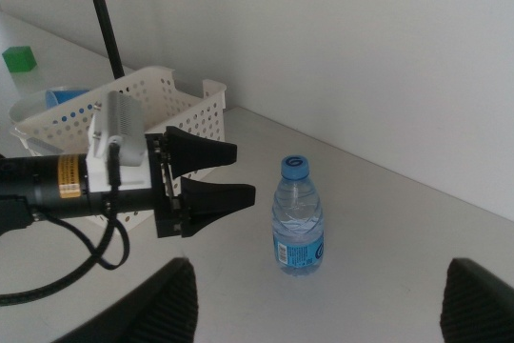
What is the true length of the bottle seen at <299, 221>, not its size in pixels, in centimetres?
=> Approx. 14.3 centimetres
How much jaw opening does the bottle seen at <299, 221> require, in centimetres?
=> Approx. 6.0 centimetres
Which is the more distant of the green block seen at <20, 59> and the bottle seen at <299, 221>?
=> The green block
